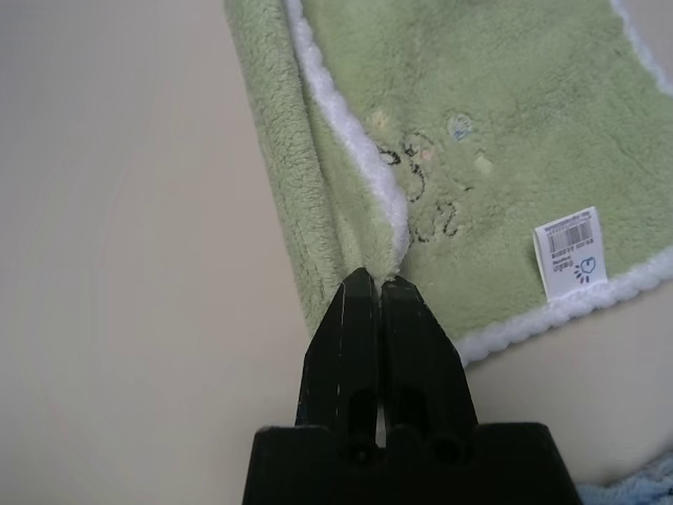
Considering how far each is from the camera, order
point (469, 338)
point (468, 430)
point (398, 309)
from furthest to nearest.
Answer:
point (469, 338) > point (398, 309) > point (468, 430)

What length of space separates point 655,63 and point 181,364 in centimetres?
24.3

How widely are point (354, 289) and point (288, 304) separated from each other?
55 millimetres

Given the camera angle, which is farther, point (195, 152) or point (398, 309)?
point (195, 152)

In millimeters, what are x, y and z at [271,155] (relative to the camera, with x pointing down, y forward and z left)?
(-38, 160, 23)

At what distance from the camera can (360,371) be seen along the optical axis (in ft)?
0.28

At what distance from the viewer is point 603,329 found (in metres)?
0.17

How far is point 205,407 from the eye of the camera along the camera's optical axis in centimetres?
15.2

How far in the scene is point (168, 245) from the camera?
0.16 meters

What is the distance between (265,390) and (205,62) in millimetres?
138

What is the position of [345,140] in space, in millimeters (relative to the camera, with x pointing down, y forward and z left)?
(-41, 149, -5)

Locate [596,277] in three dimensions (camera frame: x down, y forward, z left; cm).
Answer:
(0.9, 16.3, -10.5)

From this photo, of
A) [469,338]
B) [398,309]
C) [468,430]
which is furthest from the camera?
[469,338]

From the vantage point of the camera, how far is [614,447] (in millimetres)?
157

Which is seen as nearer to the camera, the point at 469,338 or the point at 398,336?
the point at 398,336

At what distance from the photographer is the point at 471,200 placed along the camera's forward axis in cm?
16.3

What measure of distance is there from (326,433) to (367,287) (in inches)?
2.05

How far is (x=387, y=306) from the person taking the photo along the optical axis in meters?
0.10

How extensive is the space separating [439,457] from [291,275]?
0.342 ft

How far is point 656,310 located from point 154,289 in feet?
0.66

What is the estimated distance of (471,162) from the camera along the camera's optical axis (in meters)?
0.17

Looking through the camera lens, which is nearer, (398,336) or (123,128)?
(398,336)

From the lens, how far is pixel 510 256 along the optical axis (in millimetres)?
160
